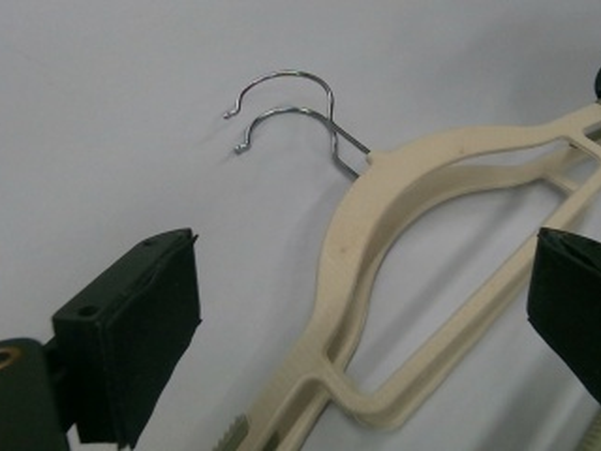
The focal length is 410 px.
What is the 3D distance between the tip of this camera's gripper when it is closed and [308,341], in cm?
5.1

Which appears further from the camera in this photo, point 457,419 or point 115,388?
point 457,419

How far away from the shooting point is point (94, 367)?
6.4cm

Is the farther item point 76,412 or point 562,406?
point 562,406

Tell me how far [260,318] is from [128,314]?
0.095 m

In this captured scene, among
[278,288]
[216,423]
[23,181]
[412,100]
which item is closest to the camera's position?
[216,423]

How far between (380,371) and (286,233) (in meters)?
0.070

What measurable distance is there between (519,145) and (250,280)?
0.425 ft

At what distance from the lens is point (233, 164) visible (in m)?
0.205

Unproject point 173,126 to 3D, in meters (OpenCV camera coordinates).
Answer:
(-0.067, -0.052, 0.219)

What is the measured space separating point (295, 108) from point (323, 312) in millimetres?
125

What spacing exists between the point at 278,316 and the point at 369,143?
107 mm

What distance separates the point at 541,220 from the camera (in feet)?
0.619

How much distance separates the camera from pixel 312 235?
182 mm

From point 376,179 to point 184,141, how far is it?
0.102 m

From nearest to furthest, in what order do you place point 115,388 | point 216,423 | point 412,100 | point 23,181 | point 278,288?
point 115,388 → point 216,423 → point 278,288 → point 23,181 → point 412,100

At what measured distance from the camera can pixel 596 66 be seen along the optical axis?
0.857ft

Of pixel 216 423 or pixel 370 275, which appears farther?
pixel 370 275

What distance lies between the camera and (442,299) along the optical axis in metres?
0.165

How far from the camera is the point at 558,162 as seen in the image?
7.93 inches

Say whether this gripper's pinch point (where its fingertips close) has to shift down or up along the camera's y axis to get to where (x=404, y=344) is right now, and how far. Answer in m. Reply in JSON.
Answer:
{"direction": "down", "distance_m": 0.038}

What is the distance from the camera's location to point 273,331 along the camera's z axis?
0.156m

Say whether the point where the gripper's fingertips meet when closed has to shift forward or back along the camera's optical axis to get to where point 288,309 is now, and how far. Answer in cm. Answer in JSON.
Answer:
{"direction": "forward", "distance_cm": 4.9}

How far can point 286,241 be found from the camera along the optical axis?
18.0cm

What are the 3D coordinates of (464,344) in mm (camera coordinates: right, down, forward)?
(63, 46, 153)

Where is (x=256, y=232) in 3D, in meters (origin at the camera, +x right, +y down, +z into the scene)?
(-0.019, 0.003, 0.182)

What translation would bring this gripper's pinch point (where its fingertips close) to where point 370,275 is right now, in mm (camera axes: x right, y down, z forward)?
(14, 13, 55)
